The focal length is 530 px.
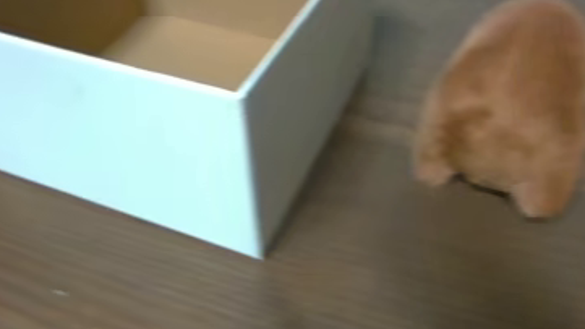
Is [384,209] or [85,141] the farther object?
[384,209]

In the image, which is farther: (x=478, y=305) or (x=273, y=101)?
(x=478, y=305)

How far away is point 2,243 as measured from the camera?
27.1 cm

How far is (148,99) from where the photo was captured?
0.678 feet

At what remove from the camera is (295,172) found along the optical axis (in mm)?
278

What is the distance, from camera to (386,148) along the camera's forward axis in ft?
1.047

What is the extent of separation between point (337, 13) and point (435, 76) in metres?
0.129

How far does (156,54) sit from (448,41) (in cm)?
21.5

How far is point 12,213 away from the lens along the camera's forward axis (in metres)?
0.286

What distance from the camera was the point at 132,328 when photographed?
0.778ft

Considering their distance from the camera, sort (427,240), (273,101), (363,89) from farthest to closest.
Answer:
(363,89)
(427,240)
(273,101)

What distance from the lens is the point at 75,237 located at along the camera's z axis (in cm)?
27.5

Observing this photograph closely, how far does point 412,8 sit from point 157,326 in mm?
321

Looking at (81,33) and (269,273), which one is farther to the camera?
(81,33)

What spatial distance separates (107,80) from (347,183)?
14.4cm

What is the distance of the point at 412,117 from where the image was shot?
1.110 feet

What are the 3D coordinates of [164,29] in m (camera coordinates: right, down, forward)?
(-0.096, -0.100, 0.402)

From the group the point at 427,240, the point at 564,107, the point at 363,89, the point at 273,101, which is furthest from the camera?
the point at 363,89

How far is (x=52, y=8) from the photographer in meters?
0.335

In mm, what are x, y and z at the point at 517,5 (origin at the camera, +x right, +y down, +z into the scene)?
(110, -77, 261)

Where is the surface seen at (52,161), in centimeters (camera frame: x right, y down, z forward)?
(-12.5, -0.1, 27.5)

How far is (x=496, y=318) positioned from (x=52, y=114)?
0.225m

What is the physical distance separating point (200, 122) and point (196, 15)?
0.223 metres
